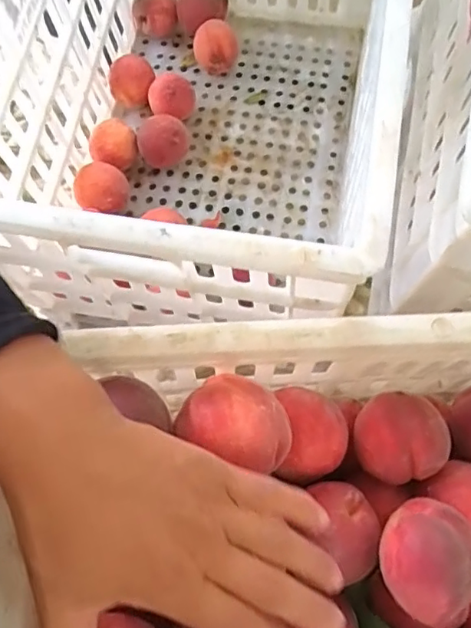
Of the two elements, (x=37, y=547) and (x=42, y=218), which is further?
(x=42, y=218)

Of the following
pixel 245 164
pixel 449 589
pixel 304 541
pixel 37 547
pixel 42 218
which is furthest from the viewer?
pixel 245 164

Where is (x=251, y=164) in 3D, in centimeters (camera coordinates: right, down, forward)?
(2.0, -18.6, 69.7)

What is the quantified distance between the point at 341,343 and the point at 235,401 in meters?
0.072

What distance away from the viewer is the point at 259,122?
0.717m

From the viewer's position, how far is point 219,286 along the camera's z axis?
1.411 ft

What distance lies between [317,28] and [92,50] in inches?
11.92

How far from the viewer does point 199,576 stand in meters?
0.252

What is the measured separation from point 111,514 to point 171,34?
70.0 cm

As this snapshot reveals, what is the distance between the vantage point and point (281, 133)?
0.710 metres

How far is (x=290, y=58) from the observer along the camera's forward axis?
2.466 feet

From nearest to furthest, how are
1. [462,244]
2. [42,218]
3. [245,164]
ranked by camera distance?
1. [42,218]
2. [462,244]
3. [245,164]

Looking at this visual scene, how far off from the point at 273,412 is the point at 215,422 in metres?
0.037

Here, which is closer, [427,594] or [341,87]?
[427,594]

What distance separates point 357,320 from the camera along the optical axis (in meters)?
0.328

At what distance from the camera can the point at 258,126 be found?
71.5 centimetres

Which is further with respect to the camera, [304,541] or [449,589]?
[449,589]

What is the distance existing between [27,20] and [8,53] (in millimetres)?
42

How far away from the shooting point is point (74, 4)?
626 mm

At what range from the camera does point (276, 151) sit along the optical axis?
27.53 inches

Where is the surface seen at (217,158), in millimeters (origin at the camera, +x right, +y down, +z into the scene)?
(-22, -194, 702)

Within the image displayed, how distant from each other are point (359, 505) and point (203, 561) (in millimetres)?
154

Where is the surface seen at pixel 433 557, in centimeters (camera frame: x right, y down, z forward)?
(11.5, 14.1, 31.9)
